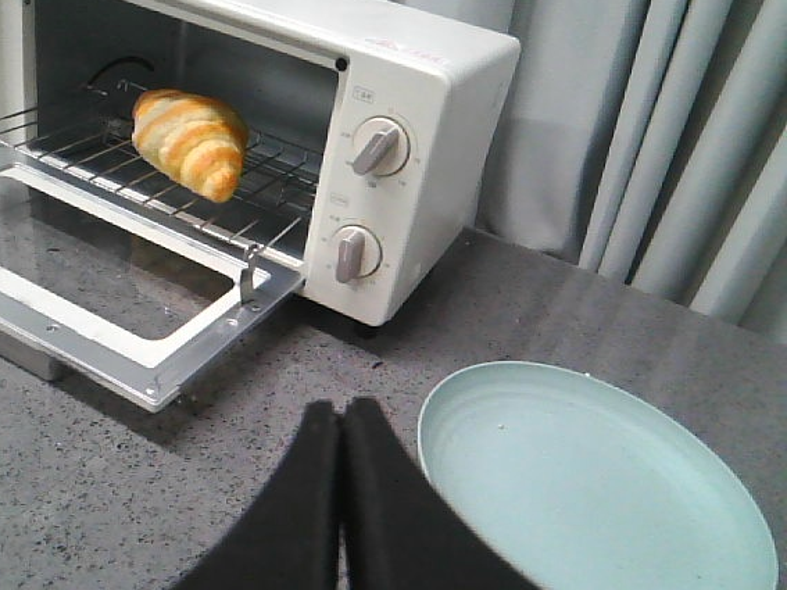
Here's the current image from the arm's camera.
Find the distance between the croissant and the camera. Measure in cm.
47.9cm

